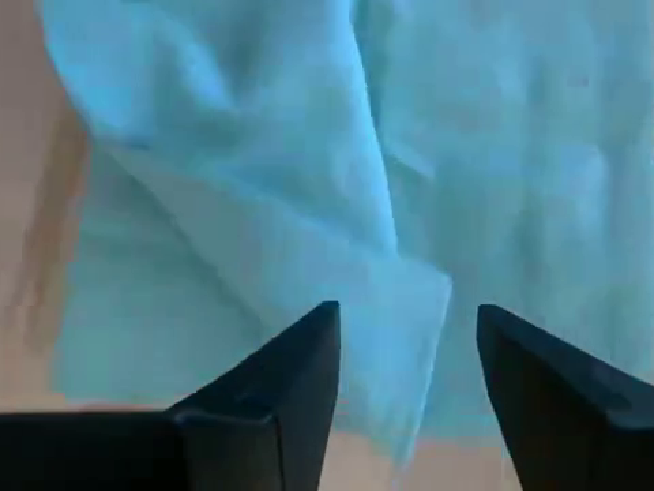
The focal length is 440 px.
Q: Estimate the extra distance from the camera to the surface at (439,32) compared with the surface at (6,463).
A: 0.138 meters
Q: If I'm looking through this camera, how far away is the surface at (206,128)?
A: 0.185 meters
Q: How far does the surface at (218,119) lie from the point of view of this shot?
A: 0.183 meters
